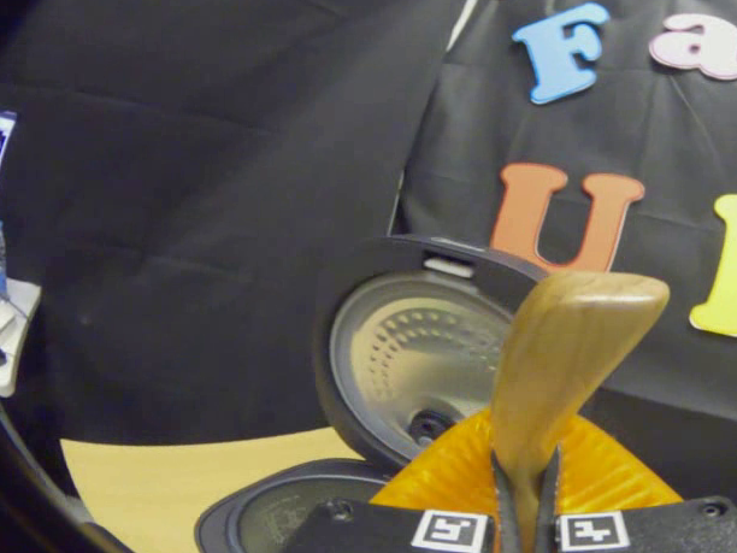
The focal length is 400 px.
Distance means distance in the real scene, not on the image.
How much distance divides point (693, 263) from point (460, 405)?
54.5 cm

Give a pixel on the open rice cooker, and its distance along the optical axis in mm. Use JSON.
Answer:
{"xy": [412, 356], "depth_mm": 262}

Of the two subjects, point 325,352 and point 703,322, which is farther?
point 703,322

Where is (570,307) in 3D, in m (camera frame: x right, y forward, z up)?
(0.042, 0.074, -0.008)

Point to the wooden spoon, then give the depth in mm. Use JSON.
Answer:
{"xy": [569, 356], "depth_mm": 77}

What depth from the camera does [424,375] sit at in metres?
0.26

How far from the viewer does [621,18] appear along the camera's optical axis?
58.7 cm

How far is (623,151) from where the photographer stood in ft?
1.95

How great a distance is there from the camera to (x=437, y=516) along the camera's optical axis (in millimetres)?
67

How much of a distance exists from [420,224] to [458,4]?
75.5 centimetres

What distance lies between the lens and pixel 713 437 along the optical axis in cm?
41.0

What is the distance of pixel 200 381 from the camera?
2.657ft

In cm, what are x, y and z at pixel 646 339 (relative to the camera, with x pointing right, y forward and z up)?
(45.8, 53.2, -13.2)

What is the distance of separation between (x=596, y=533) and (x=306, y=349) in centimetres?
88.1

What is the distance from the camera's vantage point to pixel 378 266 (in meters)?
0.24

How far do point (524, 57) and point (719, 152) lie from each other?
54.6cm

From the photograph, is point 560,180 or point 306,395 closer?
point 560,180

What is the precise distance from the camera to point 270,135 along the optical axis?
0.77 m

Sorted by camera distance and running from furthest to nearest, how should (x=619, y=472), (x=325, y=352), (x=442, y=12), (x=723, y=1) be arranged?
(x=442, y=12), (x=723, y=1), (x=325, y=352), (x=619, y=472)
